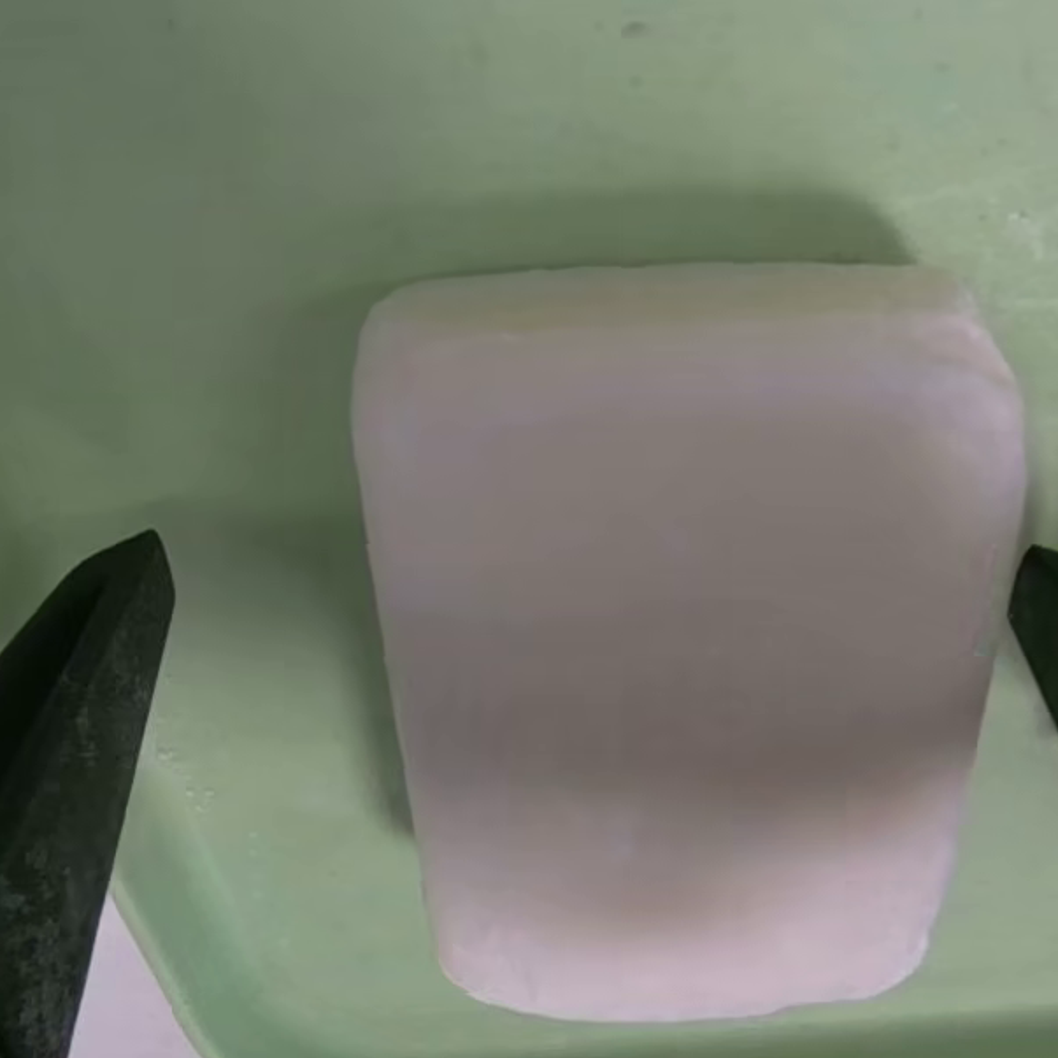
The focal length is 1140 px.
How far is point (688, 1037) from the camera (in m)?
0.18
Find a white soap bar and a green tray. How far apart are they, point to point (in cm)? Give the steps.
White soap bar: pixel (692, 453), depth ≈ 9.6 cm
Green tray: pixel (99, 190), depth ≈ 11.3 cm
Difference across the image ≈ 6.4 cm
Depth difference = 11.3 - 9.6 = 1.7 cm
Straight-line distance = √(difference across the image² + depth difference²) = √(6.4² + 1.7²) = 6.6 cm
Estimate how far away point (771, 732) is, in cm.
11.1
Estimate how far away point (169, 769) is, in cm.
15.2
